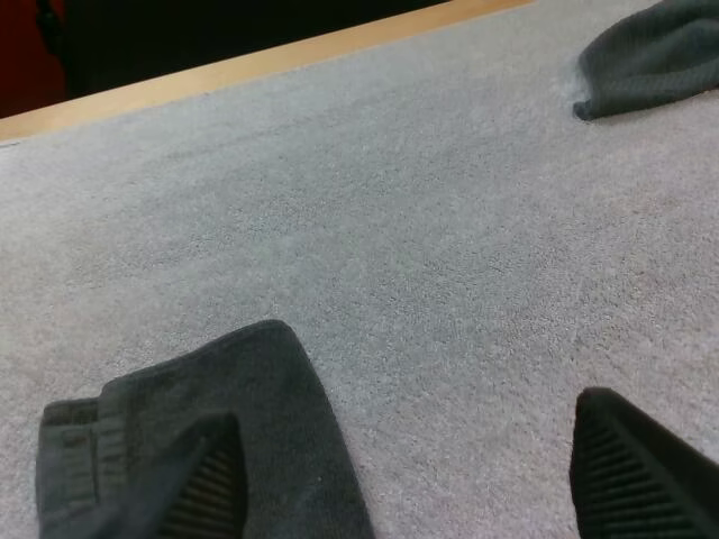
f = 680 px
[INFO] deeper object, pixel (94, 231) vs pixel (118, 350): pixel (94, 231)
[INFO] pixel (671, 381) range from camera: 12.7 in
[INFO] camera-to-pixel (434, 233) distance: 16.4 in
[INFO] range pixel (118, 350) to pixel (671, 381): 11.0 in
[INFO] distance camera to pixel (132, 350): 14.4 in
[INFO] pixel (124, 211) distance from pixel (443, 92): 9.9 in
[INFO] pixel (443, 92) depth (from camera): 20.8 in
